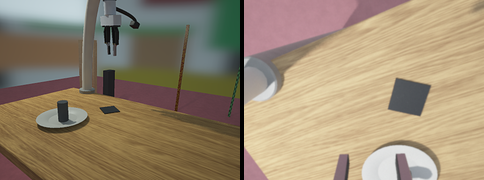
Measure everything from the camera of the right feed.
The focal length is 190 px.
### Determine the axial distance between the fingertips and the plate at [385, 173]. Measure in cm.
18.5 cm

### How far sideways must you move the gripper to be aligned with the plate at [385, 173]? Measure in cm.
3.6 cm right

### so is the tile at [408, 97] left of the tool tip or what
no

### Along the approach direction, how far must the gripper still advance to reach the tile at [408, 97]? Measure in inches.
8.1 in

